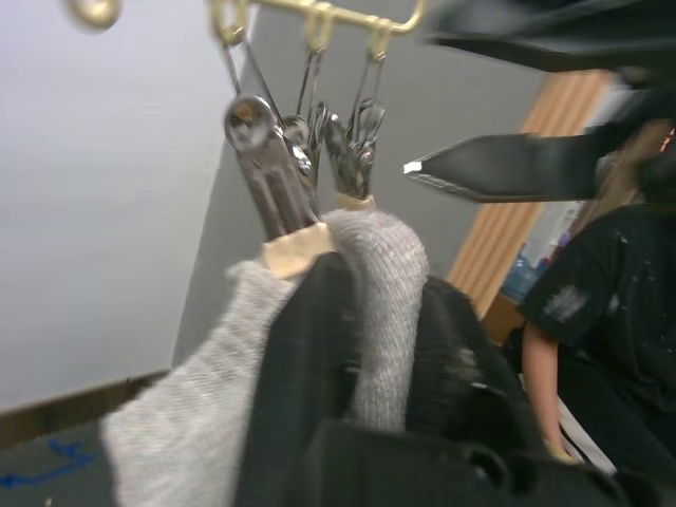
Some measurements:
Which one is more in the foreground, the spot at (464, 423) or the spot at (491, 173)?
spot at (464, 423)
The spot at (207, 350) is how far from the camera in cm? Digits only.
9.8
For this photo, is the spot at (141, 426) or the spot at (277, 383) closer to the camera?
spot at (277, 383)
Can you tell me which is farther away, the light grey sock located at (387, 276) or the spot at (604, 303)?
spot at (604, 303)
